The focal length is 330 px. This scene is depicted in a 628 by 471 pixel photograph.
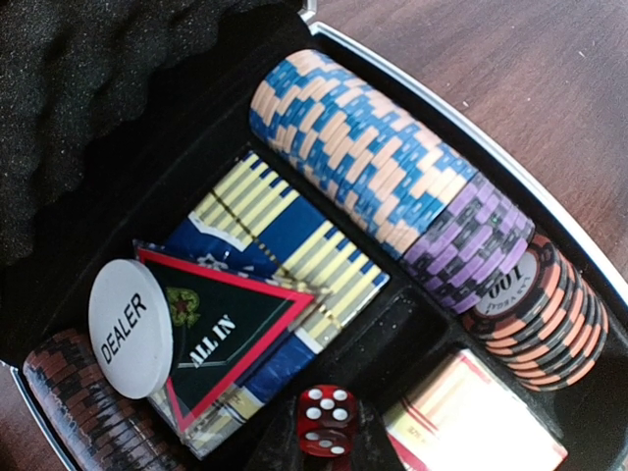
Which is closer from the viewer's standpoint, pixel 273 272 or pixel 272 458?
pixel 272 458

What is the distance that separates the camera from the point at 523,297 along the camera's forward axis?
0.270ft

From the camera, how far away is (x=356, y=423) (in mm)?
82

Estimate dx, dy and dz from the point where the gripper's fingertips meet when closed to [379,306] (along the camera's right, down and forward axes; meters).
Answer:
(0.017, -0.033, 0.012)

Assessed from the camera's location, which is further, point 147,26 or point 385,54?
point 385,54

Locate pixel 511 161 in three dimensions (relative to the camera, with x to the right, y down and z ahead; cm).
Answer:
(6.3, -2.8, 9.5)

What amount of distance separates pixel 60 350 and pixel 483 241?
0.144 metres

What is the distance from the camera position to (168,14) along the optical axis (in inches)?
2.99

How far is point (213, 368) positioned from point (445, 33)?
7.39 inches

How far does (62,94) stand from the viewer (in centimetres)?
6.7

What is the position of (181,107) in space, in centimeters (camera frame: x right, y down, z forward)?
(-4.8, -4.7, 9.9)

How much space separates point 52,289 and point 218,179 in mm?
77

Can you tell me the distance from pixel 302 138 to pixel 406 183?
34 mm

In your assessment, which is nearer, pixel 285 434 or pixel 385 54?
pixel 285 434

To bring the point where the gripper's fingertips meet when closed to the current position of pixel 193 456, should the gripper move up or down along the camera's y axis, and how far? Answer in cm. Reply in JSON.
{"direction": "down", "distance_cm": 2.3}

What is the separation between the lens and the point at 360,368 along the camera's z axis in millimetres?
114

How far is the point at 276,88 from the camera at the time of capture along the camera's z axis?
0.095m

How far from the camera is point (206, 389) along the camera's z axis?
0.087 m

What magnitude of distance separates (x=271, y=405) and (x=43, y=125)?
0.114 metres

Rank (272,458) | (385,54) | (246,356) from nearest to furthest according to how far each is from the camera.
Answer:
1. (272,458)
2. (246,356)
3. (385,54)

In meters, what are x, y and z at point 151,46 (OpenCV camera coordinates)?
(-0.054, -0.062, 0.081)

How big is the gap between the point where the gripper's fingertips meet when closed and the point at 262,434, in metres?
0.026

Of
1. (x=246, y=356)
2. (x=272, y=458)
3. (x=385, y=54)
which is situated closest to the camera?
(x=272, y=458)

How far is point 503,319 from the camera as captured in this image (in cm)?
8.4

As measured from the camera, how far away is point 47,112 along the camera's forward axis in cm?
6.6

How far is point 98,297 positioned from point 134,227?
3.0 centimetres

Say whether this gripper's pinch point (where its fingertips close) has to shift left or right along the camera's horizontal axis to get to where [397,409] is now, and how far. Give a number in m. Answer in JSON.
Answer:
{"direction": "right", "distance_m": 0.023}
